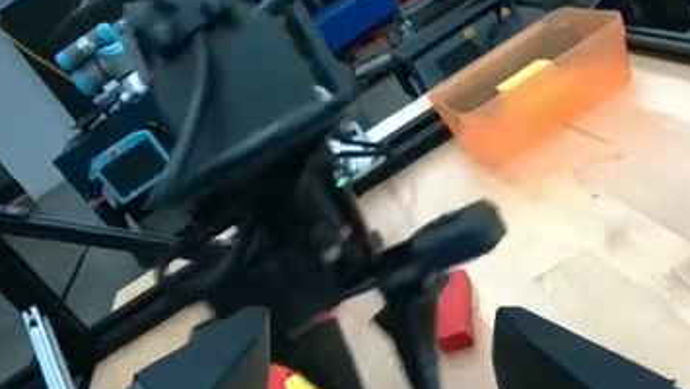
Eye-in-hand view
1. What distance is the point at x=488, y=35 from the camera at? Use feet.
It's about 8.0 ft away.
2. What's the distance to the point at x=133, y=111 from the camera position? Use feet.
The depth is 8.6 ft.
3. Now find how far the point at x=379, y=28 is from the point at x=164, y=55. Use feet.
Around 11.6 ft.
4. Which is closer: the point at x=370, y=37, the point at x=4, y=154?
The point at x=370, y=37 is the nearer one.
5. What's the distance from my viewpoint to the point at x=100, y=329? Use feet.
That's 2.6 ft.
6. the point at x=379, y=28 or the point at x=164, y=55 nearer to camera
The point at x=164, y=55 sits closer.
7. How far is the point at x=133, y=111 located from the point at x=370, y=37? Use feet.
Around 5.2 ft.
